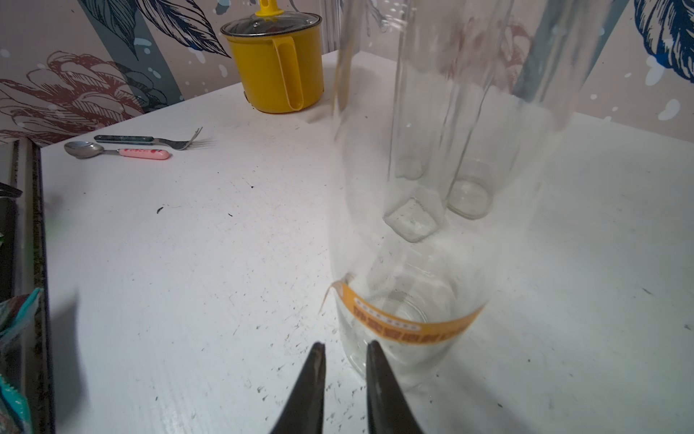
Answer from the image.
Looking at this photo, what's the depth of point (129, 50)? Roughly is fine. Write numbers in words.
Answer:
forty-nine centimetres
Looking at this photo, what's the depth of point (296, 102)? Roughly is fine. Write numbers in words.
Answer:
forty-two centimetres
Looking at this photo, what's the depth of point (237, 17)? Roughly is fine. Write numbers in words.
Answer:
fifty-nine centimetres
